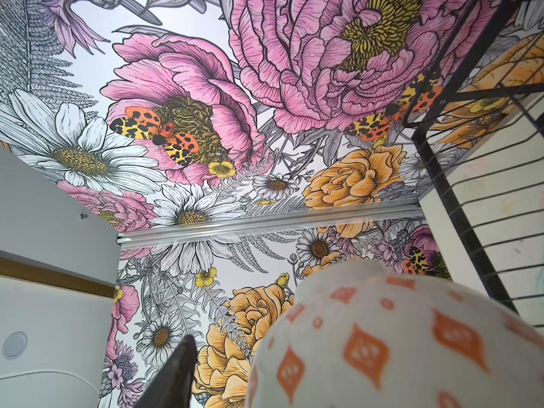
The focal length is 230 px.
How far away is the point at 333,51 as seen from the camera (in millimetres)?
335

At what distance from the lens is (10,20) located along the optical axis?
0.245 meters

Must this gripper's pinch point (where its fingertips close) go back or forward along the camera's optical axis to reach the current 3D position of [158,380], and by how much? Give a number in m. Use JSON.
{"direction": "back", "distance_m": 0.028}

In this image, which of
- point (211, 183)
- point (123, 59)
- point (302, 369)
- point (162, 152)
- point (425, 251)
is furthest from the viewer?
point (425, 251)

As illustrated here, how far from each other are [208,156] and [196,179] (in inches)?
3.20

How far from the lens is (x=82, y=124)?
367 millimetres

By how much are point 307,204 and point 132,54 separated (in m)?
0.540

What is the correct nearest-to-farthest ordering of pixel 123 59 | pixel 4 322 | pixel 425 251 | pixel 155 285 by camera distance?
pixel 123 59
pixel 155 285
pixel 425 251
pixel 4 322

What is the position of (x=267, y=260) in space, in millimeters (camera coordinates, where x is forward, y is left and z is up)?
(693, 18, -164)

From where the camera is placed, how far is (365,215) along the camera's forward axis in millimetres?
743

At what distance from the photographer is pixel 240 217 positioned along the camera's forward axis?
720 millimetres

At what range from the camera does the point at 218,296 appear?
0.643m

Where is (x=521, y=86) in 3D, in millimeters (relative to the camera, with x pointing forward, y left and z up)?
(307, -289, 128)

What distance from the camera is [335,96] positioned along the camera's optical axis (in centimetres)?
39.8

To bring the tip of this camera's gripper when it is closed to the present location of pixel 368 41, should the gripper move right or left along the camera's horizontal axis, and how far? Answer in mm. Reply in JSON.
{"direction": "right", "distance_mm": 137}

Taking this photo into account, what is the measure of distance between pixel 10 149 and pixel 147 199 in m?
0.260

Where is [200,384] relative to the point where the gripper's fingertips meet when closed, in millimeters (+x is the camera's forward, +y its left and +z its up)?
(454, 173, -374)

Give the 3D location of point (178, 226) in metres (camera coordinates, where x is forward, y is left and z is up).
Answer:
(0.708, 0.304, -0.071)

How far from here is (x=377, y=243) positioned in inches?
28.52

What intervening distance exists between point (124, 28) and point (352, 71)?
12.34 inches

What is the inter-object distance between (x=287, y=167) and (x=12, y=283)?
1.838m

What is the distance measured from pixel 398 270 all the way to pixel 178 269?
2.147ft

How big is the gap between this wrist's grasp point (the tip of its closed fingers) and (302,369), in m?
0.045

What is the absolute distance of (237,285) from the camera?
2.161ft

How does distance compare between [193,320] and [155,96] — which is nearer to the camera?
[155,96]

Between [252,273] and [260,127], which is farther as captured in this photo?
[252,273]

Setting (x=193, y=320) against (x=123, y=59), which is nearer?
(x=123, y=59)
